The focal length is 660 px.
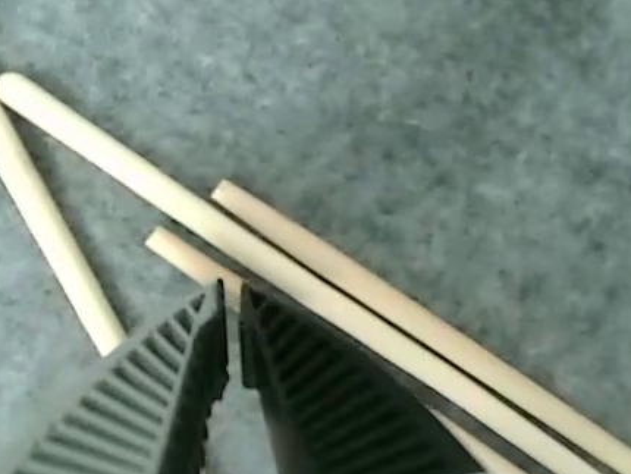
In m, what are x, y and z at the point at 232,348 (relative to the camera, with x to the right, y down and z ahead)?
(-0.017, 0.022, 0.133)

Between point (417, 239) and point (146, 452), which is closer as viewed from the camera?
point (146, 452)

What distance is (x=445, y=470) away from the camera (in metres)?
0.083

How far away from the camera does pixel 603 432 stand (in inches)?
5.74

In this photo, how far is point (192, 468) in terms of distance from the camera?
97mm

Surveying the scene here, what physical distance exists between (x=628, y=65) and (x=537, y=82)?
0.73 inches

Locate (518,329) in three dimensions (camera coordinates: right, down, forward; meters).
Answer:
(0.043, 0.019, 0.141)

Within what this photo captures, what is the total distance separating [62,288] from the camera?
12.9 cm

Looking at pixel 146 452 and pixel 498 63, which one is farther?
pixel 498 63

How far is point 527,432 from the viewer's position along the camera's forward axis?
0.143 metres

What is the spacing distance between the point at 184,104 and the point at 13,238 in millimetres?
41

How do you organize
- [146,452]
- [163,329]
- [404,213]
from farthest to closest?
[404,213] > [163,329] > [146,452]

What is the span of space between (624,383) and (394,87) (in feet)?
0.267

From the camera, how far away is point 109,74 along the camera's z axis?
121 mm

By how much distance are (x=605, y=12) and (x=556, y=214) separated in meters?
0.040

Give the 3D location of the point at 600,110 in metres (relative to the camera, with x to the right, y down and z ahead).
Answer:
(0.056, -0.025, 0.133)

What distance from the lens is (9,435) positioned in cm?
13.4

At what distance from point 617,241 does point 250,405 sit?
0.083 metres

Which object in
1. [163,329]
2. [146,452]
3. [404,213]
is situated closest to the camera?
[146,452]

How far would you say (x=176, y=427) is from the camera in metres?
0.091

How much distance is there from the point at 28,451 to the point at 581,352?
0.110m

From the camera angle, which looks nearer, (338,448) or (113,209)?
(338,448)

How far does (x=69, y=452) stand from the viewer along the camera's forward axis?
0.277 ft
